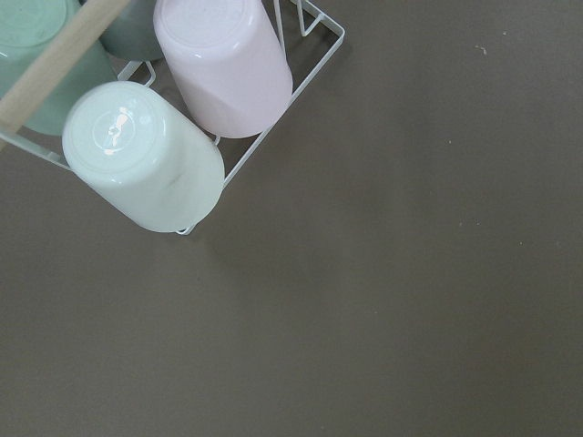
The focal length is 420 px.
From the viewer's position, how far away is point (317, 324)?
359 mm

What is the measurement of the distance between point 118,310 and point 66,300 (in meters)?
0.045

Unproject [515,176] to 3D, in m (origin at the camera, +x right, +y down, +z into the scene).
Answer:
(0.196, -0.039, 0.372)

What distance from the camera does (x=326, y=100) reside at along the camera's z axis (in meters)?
0.372

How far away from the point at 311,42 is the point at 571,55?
0.774 ft

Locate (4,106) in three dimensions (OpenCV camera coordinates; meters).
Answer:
(-0.128, -0.051, 0.187)

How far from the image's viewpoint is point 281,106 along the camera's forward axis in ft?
0.906

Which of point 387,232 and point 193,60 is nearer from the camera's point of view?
point 193,60

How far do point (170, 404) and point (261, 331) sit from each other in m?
0.095

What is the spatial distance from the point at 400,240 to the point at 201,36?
234 mm

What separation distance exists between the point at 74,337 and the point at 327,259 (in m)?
0.221

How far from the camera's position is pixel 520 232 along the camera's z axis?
14.53 inches

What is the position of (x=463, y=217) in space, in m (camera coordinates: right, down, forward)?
(0.149, -0.003, 0.369)

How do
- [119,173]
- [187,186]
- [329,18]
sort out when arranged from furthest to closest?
[329,18], [187,186], [119,173]

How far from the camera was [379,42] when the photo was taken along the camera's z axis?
14.84 inches

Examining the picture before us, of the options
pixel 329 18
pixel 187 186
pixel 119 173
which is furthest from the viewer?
pixel 329 18

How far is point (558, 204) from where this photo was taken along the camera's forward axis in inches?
14.64

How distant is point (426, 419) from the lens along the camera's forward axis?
35.6cm

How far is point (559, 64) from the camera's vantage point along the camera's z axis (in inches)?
14.99

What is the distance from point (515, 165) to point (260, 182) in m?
0.225

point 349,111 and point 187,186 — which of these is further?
point 349,111

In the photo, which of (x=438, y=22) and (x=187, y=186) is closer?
(x=187, y=186)

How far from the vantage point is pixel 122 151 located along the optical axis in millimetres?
202
